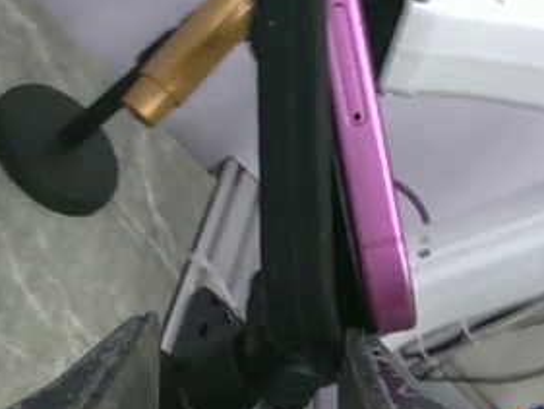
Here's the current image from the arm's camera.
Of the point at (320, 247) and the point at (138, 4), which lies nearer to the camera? the point at (320, 247)
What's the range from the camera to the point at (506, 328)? roughly 87.2 cm
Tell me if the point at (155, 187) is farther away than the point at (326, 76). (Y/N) Y
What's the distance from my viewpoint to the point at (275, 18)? roughly 13.0 cm
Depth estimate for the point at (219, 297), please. roughly 69.0 cm
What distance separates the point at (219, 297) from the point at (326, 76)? roughly 57.3 cm
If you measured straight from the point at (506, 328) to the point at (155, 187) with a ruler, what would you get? roughly 40.6 cm
